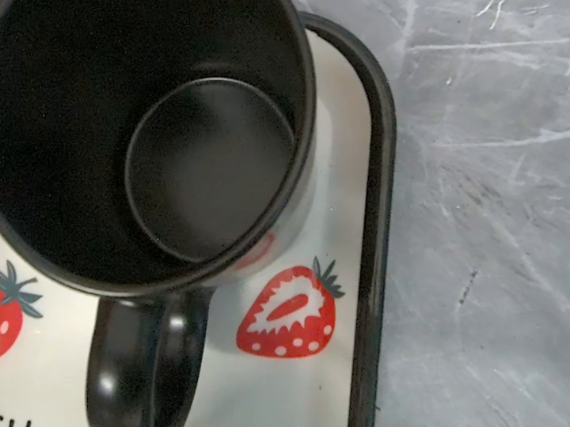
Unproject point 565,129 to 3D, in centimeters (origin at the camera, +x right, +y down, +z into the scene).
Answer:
(11.0, -3.2, 20.9)

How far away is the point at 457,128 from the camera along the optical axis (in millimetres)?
211

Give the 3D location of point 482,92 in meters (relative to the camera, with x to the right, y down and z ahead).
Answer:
(0.079, -0.046, 0.212)

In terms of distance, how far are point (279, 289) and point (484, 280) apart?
3.05 inches

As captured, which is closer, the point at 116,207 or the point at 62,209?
the point at 62,209

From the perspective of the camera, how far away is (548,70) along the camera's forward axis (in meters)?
0.21

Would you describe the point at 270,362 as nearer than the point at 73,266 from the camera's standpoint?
No

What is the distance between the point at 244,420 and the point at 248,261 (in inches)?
3.90

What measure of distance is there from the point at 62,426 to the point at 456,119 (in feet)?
0.61

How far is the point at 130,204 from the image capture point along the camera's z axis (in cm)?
20.5

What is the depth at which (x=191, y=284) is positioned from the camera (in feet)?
0.36

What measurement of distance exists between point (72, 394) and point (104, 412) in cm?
8.9

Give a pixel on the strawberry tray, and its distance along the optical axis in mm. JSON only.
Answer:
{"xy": [366, 228], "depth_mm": 192}

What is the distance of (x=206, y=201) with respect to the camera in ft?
0.68

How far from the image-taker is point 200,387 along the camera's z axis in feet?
0.67

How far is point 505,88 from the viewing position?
0.21 metres

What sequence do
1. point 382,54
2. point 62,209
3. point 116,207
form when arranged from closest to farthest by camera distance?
point 62,209, point 116,207, point 382,54

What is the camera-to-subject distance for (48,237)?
126 millimetres
